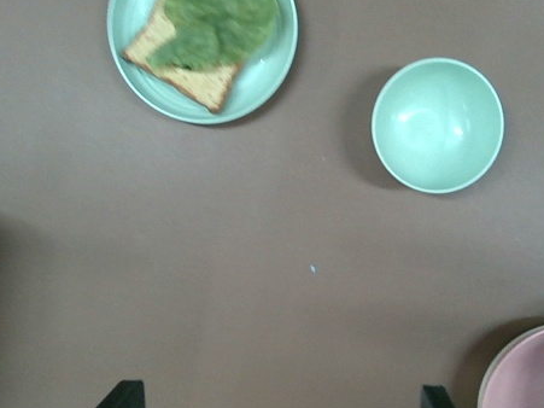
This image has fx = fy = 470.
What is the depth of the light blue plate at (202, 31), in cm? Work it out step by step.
Physical span ≈ 19.8 cm
Endpoints: (107, 31), (297, 31)
Apparent span = 297 − 107 = 190 px
Distance = focal length × physical span ÷ apparent span = 470 × 19.8 ÷ 190 = 49.0 cm
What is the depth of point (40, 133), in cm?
51.8
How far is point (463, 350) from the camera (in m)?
0.551
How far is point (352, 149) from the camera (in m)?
0.525
